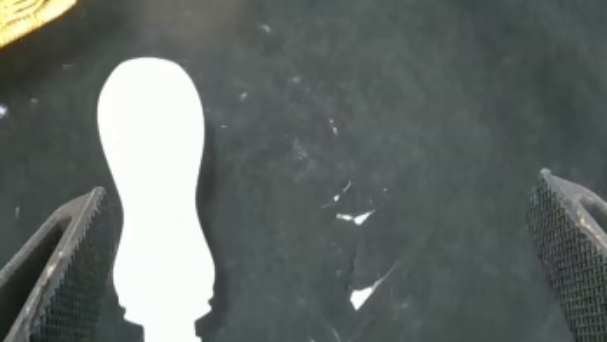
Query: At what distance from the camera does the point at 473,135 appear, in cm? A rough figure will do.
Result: Around 37 cm.
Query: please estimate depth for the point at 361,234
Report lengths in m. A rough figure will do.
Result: Around 0.30 m.
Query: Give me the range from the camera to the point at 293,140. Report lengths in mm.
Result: Around 312 mm.
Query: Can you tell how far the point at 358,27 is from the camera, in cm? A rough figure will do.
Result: Around 37 cm.
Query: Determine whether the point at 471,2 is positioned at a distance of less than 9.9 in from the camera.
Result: No.
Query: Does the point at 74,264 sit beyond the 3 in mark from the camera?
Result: Yes.
